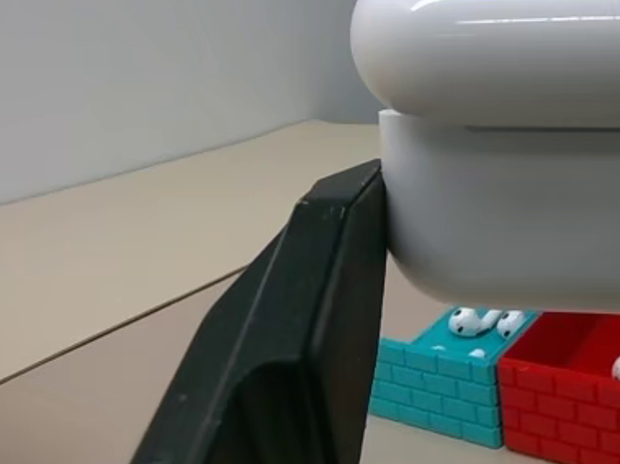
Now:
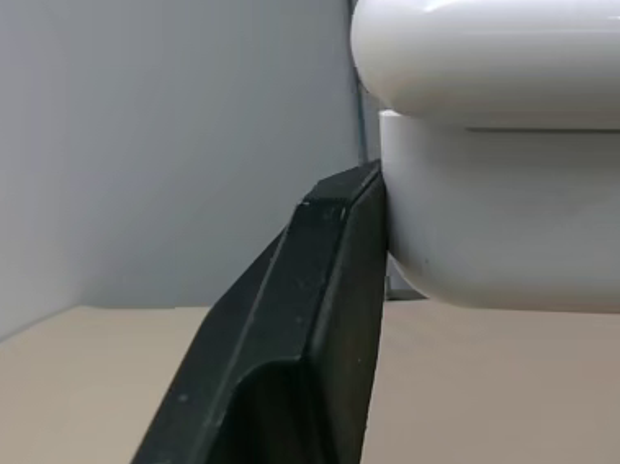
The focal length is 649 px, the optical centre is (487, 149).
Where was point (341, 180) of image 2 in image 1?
on the gripper
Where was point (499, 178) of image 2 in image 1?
moved
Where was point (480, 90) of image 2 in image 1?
moved
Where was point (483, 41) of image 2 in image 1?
moved
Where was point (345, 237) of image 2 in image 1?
on the gripper
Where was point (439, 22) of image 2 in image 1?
moved
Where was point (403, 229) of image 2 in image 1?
on the gripper
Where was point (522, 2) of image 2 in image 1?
moved
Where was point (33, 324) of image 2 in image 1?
[277, 130]
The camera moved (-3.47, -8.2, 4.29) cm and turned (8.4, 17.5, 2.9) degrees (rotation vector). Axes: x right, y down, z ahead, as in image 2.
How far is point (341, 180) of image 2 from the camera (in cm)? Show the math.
In image 1: it moves with the camera, so can't triangulate
Depth ≈ 9.0 cm
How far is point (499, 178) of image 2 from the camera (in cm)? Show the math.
In image 1: it moved, so can't triangulate
Depth ≈ 8.8 cm
